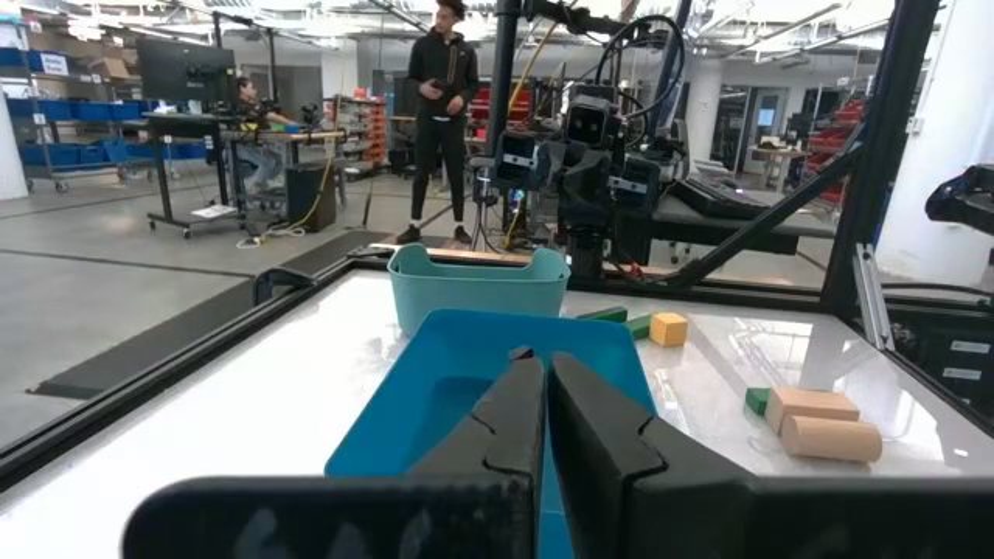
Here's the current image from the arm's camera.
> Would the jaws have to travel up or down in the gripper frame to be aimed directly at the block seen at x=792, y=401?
Go down.
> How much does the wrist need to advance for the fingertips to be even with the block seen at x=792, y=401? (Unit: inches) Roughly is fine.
The block seen at x=792, y=401 is 11 in ahead.
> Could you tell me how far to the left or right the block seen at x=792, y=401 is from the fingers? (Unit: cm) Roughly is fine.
24 cm to the right or so.
